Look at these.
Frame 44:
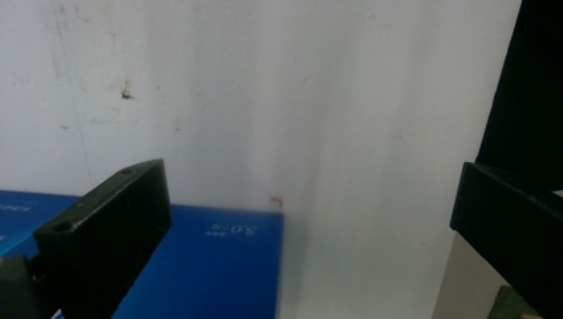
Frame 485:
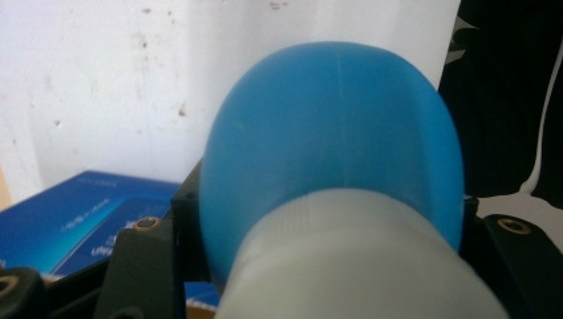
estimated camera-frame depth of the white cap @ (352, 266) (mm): 53
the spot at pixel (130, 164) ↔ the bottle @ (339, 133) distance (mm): 328
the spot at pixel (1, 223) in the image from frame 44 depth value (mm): 192
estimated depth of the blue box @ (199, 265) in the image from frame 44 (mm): 171
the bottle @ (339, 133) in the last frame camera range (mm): 80
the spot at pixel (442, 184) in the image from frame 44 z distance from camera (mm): 219
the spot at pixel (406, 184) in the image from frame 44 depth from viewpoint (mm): 220
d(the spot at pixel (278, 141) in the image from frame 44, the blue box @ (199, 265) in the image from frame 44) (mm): 99
